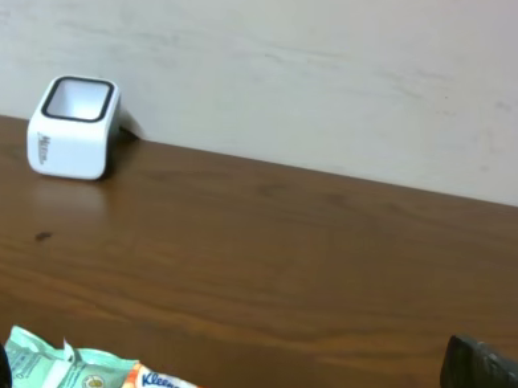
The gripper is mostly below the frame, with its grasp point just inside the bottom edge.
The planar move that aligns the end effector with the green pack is 85 millimeters left and 110 millimeters down.
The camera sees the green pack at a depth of 240 millimeters.
